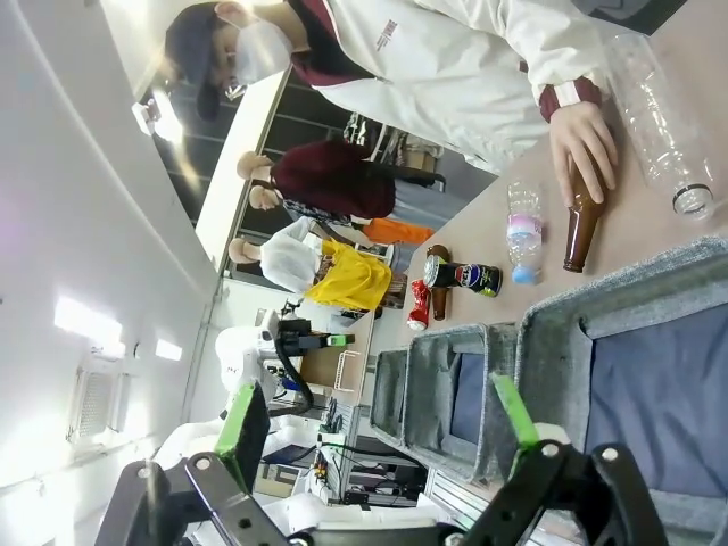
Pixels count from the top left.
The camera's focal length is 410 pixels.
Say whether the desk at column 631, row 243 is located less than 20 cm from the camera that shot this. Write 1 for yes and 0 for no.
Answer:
0
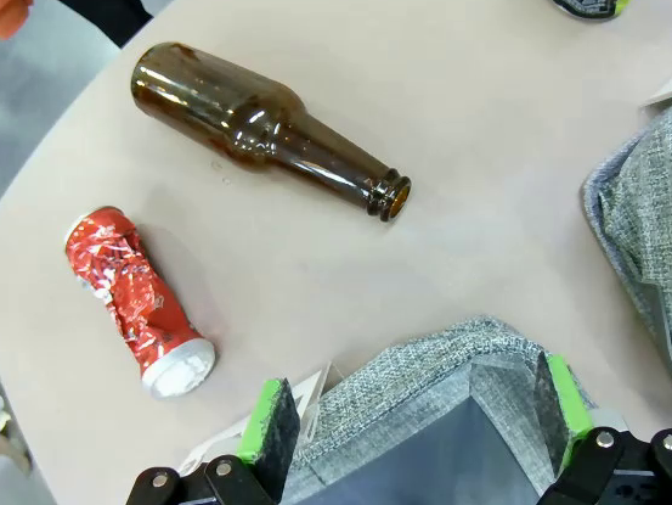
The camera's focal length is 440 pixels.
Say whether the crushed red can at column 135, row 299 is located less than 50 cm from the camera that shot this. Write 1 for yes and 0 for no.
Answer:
1
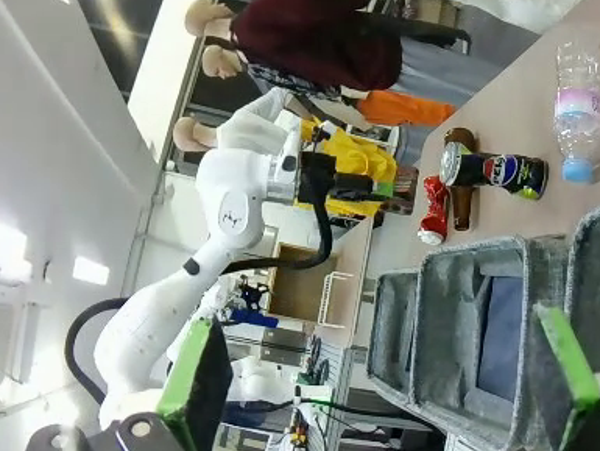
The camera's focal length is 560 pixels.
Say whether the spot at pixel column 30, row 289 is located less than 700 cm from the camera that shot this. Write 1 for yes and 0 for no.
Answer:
1
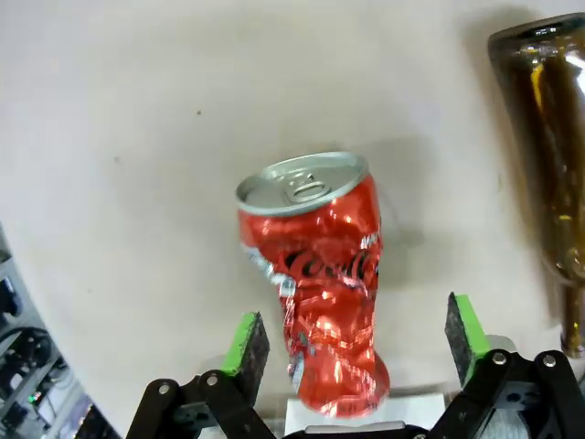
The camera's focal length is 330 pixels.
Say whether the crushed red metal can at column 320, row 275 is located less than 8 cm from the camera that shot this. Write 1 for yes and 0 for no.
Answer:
0
